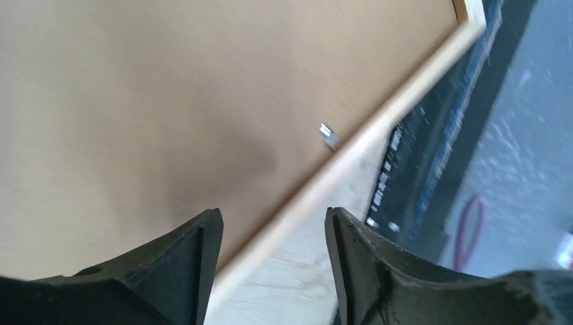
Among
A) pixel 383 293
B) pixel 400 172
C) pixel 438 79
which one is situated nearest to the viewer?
pixel 383 293

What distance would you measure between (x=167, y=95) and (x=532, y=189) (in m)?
0.45

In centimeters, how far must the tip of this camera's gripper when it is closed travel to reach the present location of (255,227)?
4.5

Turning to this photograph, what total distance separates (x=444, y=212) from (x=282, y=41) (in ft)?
0.80

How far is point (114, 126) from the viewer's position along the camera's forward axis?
13.1 centimetres

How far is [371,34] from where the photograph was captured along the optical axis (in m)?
0.18

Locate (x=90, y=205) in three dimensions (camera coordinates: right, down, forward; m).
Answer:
(-0.096, 0.019, 0.138)

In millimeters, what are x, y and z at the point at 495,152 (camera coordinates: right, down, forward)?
(214, -13, 301)

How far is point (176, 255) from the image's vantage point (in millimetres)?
91

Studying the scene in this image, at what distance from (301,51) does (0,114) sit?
135 millimetres

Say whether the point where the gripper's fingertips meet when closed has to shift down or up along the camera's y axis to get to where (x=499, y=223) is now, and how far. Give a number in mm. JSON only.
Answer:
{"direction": "down", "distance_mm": 50}

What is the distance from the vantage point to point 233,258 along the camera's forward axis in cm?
19.0

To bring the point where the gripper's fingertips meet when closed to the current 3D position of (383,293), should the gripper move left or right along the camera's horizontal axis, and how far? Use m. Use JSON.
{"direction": "right", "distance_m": 0.031}

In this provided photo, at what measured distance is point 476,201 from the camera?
319 millimetres

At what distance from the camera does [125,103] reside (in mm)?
130

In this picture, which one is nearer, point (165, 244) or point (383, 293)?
point (383, 293)

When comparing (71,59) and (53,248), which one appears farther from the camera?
(53,248)

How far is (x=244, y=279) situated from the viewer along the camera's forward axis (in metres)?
0.21

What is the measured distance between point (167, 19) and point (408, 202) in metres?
0.23

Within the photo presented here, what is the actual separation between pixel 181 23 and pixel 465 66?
0.718ft

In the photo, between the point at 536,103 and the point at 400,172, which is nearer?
the point at 400,172

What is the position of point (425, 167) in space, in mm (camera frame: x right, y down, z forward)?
(120, 2, 258)

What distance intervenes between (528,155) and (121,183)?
1.355 feet

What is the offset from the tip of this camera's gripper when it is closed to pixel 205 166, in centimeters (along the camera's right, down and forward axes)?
(-3.9, -2.4, 1.0)

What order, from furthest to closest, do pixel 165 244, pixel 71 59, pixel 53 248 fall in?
pixel 53 248 > pixel 71 59 > pixel 165 244

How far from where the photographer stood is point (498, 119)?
281mm

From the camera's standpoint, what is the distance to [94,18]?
11.5 centimetres
